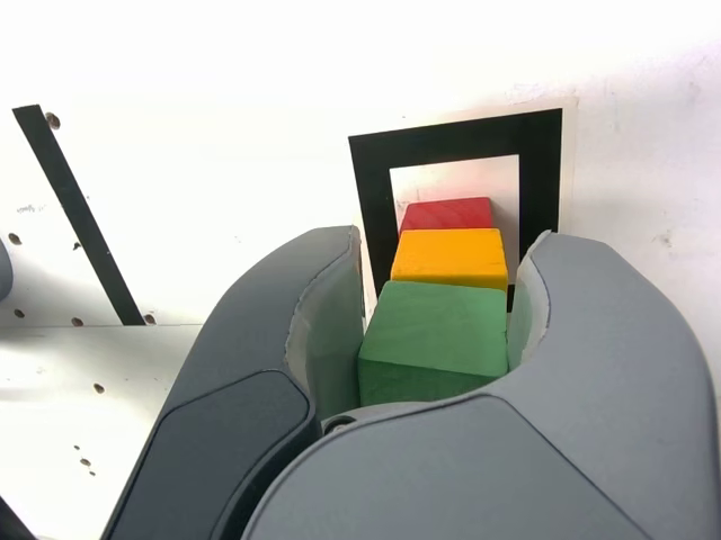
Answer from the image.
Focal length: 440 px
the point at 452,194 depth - 22.0 centimetres
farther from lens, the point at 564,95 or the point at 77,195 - The point at 77,195
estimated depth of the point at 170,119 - 23.1 centimetres
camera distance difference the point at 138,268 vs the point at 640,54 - 10.9 centimetres
